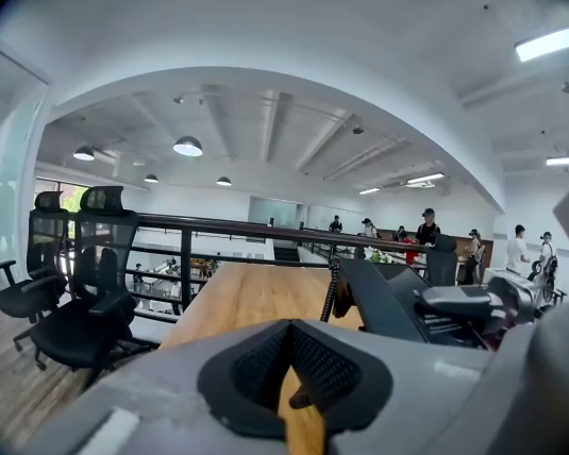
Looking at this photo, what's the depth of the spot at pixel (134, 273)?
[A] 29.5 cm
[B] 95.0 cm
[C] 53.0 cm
B
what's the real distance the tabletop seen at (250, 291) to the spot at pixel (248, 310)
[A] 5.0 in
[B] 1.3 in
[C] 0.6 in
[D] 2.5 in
A
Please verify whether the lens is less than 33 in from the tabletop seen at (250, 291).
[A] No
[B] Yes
B
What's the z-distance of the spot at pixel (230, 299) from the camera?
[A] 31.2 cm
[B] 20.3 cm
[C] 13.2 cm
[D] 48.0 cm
D
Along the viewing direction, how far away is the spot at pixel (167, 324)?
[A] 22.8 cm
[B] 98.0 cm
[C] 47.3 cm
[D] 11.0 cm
B
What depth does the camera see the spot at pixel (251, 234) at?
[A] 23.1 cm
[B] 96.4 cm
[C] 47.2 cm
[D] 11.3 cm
B
